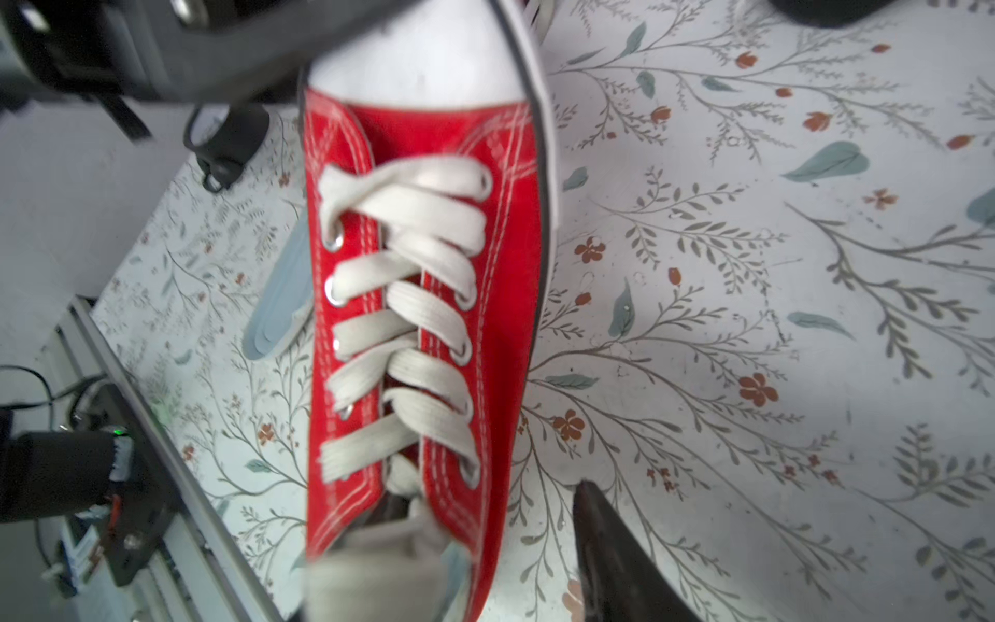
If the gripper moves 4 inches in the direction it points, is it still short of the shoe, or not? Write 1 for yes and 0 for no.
0
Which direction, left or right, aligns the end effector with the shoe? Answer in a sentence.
Relative to the end effector, the shoe falls on the left.
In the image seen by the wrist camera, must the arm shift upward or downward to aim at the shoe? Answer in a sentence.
In the wrist camera image, pointing straight at the shoe requires the gripper to move up.
